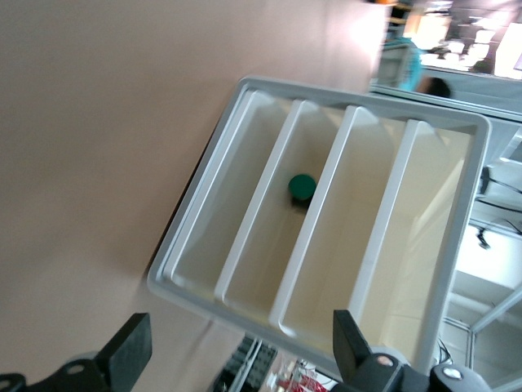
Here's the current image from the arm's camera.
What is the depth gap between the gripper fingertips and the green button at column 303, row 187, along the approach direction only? 28.9 centimetres
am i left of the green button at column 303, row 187 Yep
